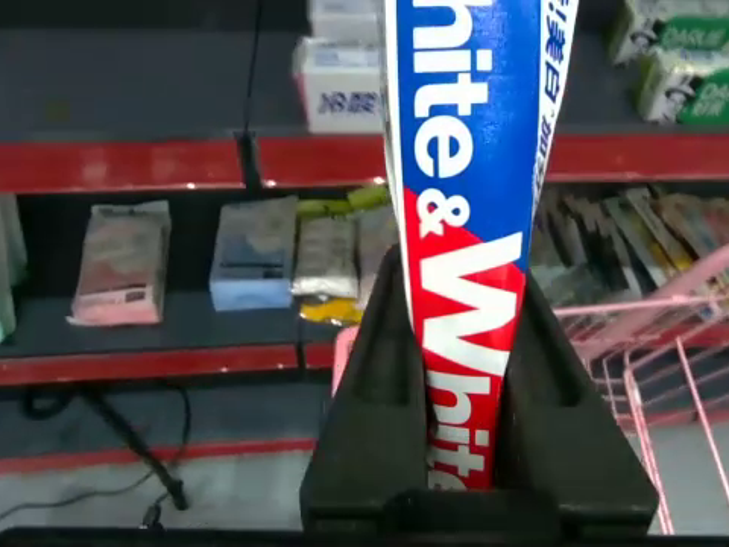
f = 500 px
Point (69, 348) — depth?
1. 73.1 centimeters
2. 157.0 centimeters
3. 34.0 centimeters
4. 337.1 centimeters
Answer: 1.
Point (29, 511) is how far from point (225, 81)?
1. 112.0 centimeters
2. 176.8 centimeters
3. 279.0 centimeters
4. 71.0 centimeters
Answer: 1.
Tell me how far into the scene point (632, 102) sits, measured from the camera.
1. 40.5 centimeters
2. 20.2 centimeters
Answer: 1.
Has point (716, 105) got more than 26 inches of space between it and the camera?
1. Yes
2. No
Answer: 2.
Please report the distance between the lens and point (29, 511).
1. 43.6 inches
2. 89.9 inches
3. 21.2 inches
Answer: 1.
